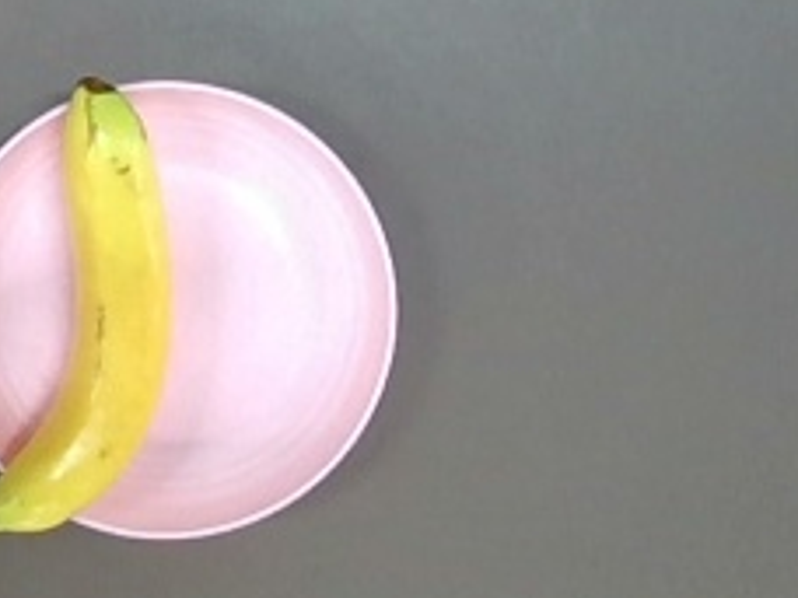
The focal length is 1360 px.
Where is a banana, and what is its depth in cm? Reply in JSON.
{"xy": [89, 435], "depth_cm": 55.2}
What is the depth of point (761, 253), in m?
0.600
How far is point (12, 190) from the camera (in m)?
0.579
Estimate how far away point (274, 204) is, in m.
0.587
